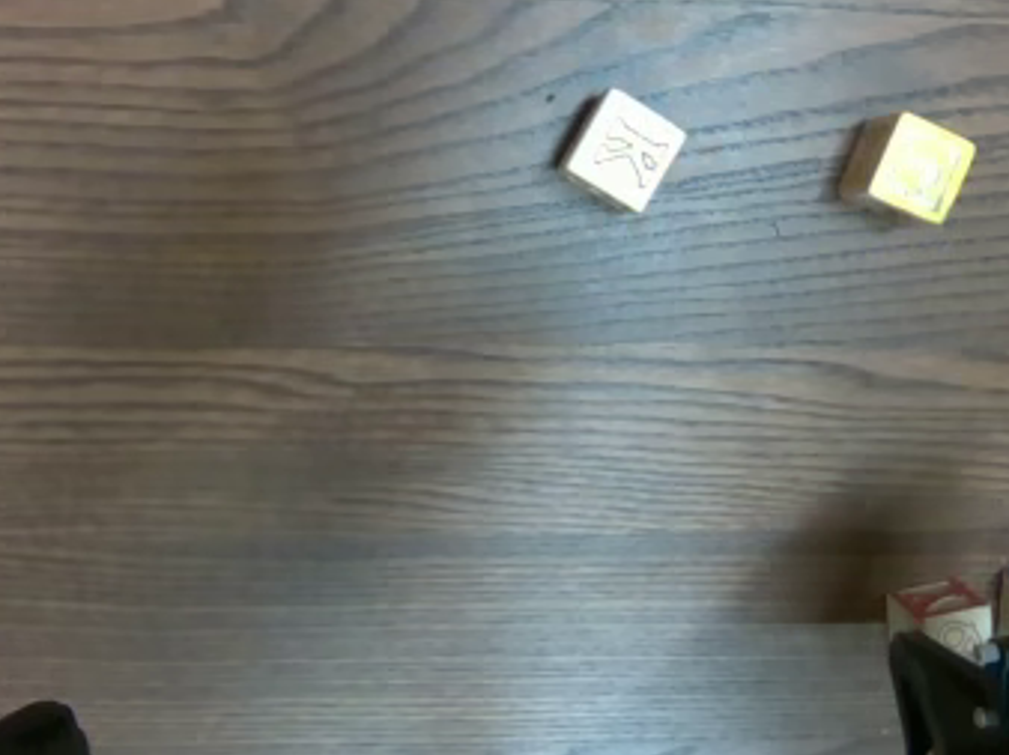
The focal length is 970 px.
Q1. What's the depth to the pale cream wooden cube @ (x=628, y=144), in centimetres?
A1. Roughly 31.5 centimetres from the viewpoint.

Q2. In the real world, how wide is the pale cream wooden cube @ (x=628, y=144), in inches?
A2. Something like 1.2 inches.

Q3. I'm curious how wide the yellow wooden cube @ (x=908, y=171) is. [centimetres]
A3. My estimate is 3.9 centimetres.

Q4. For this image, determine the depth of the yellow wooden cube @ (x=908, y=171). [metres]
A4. Looks like 0.327 metres.

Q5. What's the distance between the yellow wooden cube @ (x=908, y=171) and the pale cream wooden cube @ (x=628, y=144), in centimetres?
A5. It's about 9.6 centimetres.

